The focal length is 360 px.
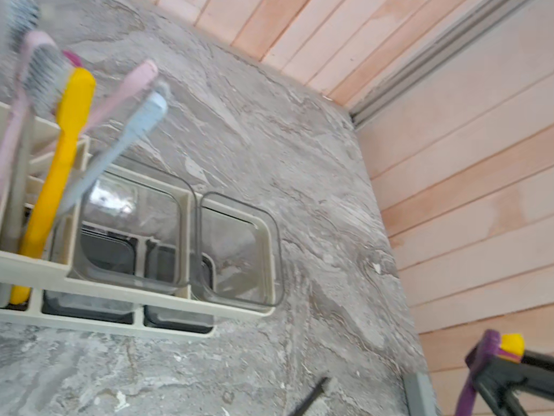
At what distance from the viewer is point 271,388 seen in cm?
36.1

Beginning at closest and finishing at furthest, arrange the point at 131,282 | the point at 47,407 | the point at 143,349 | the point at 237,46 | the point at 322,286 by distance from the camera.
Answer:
1. the point at 131,282
2. the point at 47,407
3. the point at 143,349
4. the point at 322,286
5. the point at 237,46

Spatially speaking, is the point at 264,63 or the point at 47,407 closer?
the point at 47,407

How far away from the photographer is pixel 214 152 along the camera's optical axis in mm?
442

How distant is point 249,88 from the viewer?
550 millimetres

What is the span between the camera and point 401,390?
1.710 ft

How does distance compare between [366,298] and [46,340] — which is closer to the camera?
[46,340]

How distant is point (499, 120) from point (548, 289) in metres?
0.263

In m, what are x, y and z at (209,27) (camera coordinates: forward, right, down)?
(0.551, -0.104, -0.246)

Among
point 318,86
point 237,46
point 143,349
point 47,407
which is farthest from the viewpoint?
point 318,86

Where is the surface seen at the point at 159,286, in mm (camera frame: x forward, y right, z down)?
(207, -71, 44)

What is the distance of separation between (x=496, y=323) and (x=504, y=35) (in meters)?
0.441

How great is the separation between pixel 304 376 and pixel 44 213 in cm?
33.1

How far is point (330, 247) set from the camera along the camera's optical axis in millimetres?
535

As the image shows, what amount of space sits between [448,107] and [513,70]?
9.9cm

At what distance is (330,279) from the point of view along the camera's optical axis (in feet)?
1.655

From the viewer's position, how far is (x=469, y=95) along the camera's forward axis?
2.274 feet

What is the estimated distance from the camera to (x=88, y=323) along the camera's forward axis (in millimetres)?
248

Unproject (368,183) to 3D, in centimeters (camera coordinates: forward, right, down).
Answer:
(70.4, 16.5, -3.8)

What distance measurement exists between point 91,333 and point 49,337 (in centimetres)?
3.1

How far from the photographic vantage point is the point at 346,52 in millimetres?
674

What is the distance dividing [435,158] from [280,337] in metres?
0.481

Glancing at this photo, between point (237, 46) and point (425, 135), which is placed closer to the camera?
point (237, 46)
